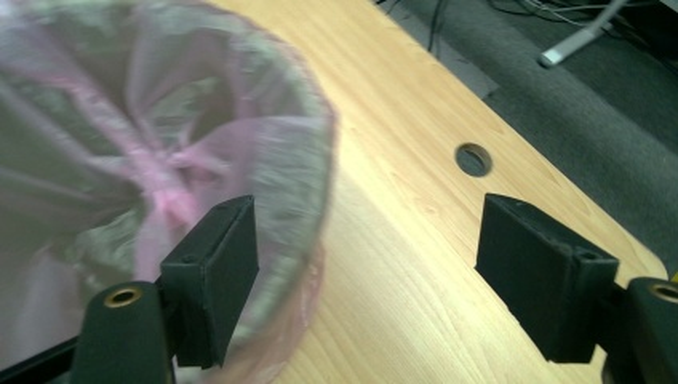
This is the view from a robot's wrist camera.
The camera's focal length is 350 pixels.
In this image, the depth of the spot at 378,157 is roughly 41.4 centimeters.
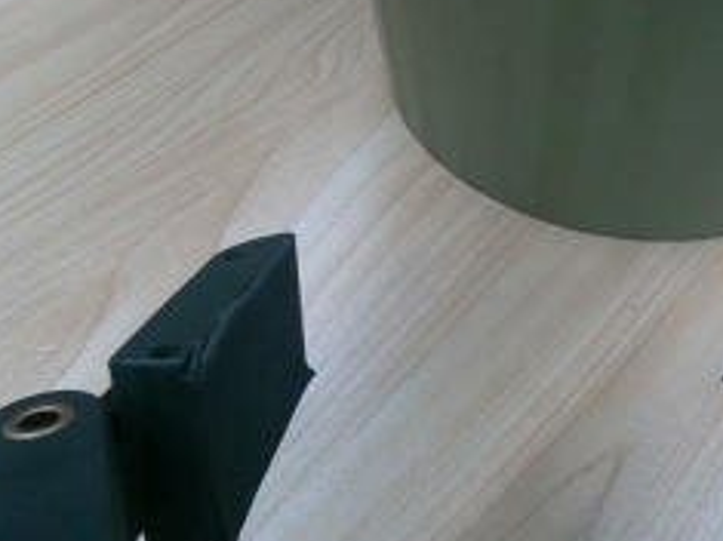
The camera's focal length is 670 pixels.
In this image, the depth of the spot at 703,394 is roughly 14.9 centimeters.
